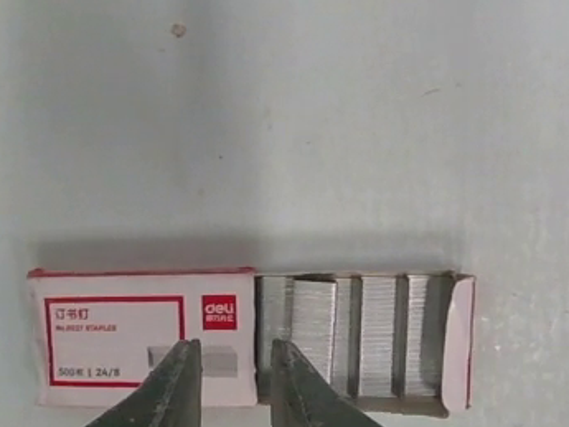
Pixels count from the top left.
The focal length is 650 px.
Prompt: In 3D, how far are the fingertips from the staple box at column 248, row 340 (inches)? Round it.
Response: 1 in

